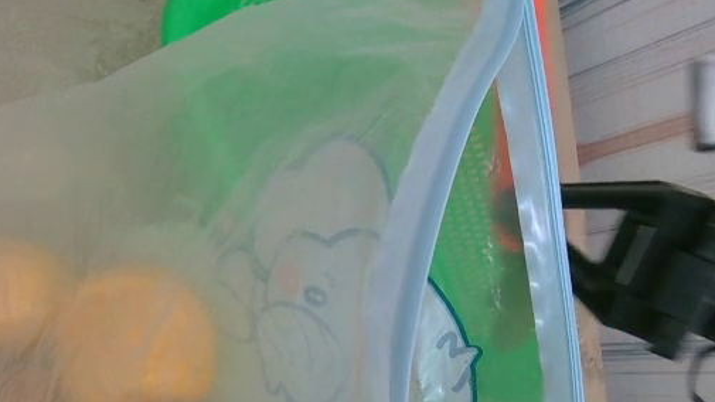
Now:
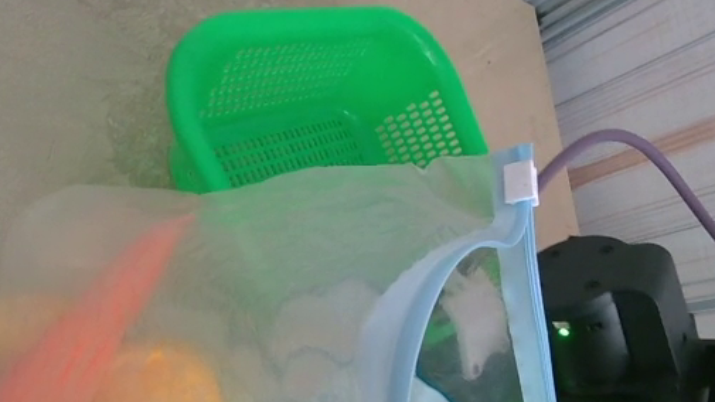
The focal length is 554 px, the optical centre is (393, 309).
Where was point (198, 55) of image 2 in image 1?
[198, 0]
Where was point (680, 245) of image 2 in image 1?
hidden
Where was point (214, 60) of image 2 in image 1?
[215, 6]
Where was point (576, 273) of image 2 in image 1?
moved
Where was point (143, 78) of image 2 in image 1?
[137, 22]
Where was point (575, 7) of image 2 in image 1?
out of view
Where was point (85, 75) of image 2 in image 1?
[72, 14]
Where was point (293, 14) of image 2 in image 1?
out of view
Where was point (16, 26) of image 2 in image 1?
out of view
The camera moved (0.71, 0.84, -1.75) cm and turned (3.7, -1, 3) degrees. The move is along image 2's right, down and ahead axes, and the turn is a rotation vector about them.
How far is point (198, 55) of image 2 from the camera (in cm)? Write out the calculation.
Same point in image 1: (198, 0)
Lens distortion: small
Corrected for the turn = (198, 0) rotated by (-3.7, 1, -3) degrees = (201, 57)
Parallax in x = 201 - 198 = 3 px, too small to triangulate
Depth by eye ≈ 30.2 cm
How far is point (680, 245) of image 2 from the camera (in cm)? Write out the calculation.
Same point in image 1: hidden, so can't triangulate
Depth by eye ≈ 75.0 cm
